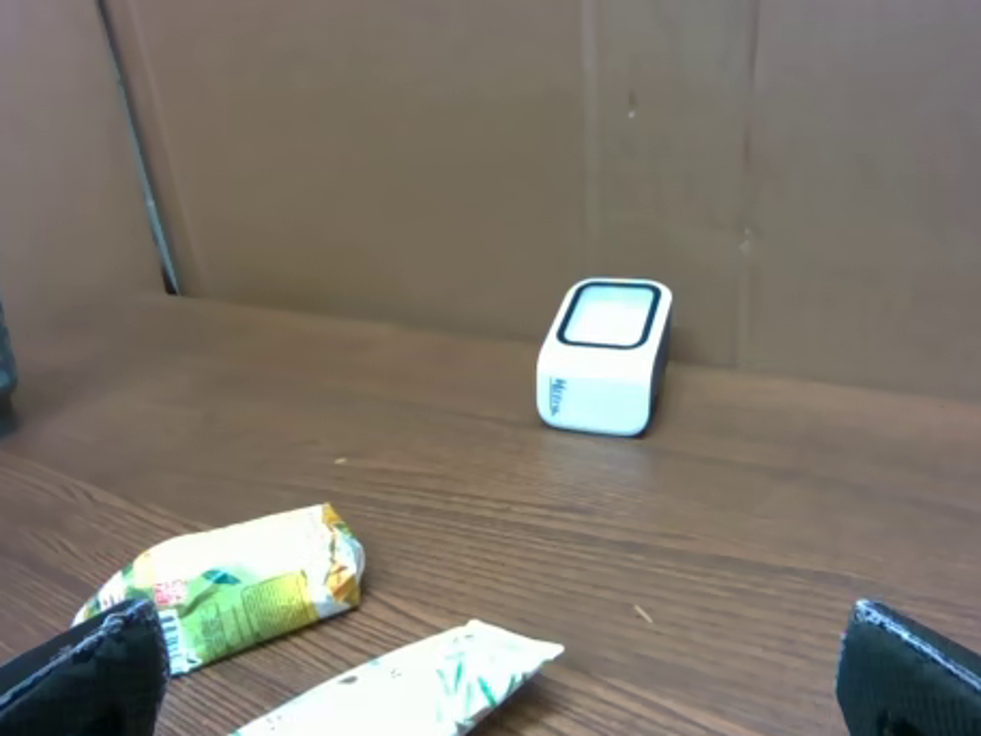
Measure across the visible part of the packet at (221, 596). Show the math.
True size ~ 6.6 cm
Edge pixels: (197, 533), (242, 649)
Size in the image = sqrt((242 - 197)**2 + (649 - 533)**2) = 124 px
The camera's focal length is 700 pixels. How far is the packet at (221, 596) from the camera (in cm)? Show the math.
Distance = focal length * true size / size in the image = 700 * 6.6 / 124 = 37.3 cm
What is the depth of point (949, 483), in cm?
44.4
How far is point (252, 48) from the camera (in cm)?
80.8
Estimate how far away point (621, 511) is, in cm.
44.5
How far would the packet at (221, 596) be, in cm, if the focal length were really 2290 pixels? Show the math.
Distance = focal length * true size / size in the image = 2290 * 6.6 / 124 = 121.9 cm
